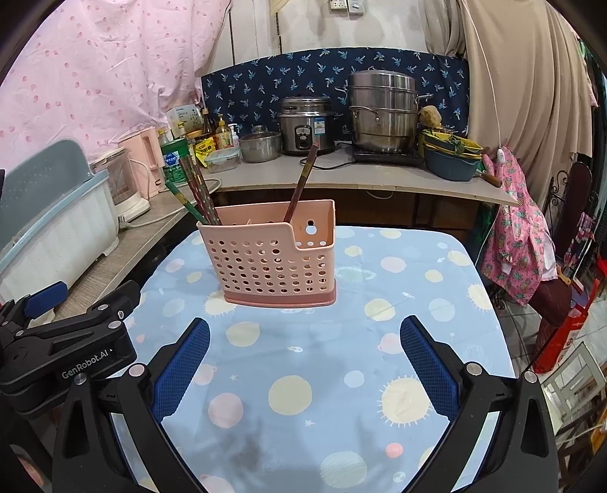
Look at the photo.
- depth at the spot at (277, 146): 93.3 centimetres.
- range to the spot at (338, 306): 34.9 centimetres.
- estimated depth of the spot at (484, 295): 32.2 centimetres.
